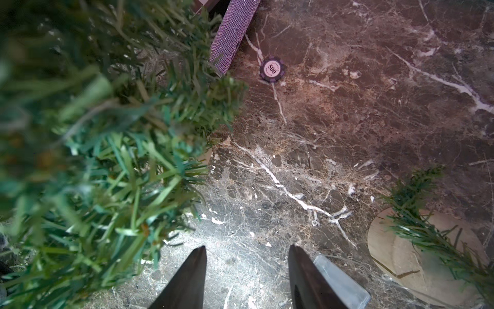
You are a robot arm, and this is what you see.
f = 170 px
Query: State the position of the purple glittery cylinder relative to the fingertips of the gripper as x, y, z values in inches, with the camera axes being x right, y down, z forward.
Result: (-0.3, -10.4, 6.8)
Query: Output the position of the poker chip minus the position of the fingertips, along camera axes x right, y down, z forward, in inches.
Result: (1.7, -7.3, 7.4)
